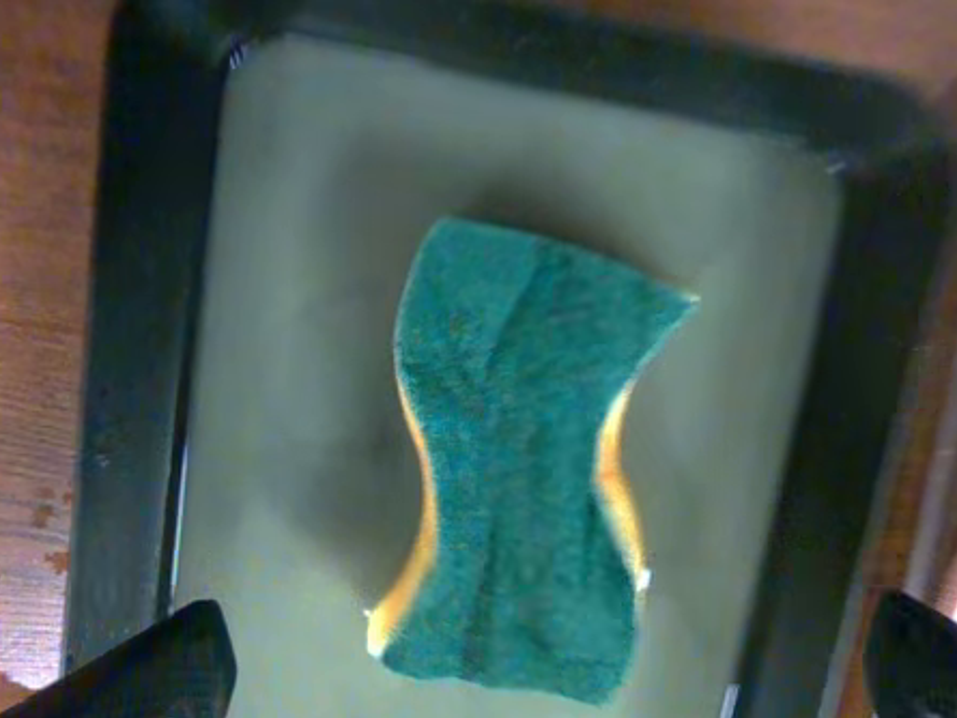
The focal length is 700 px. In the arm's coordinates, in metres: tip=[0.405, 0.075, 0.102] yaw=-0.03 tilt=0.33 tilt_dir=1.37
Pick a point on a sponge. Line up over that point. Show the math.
Sponge: pixel (536, 323)
Going straight down, the gripper lands at: (532, 482)
Error right in the image ≈ 0.001 m
Error up in the image ≈ 0.039 m
Image right, in the arm's axes = (cos(yaw), sin(yaw)) = (cos(-0.03), sin(-0.03)) = (1.000, -0.030)
Image up, in the arm's axes = (-sin(yaw), cos(yaw)) = (0.030, 1.000)
Move = error right · image right + error up · image up = 0.001 · (1.000, -0.030) + 0.039 · (0.030, 1.000) = (0.002, 0.039) m
Target = tip + move = (0.405, 0.075) + (0.002, 0.039) = (0.407, 0.114) m
Distance to move = √(0.002² + 0.039²) = 0.039 m
Lined up already (within 0.02 m)? 0.039 ≥ 0.02, so no
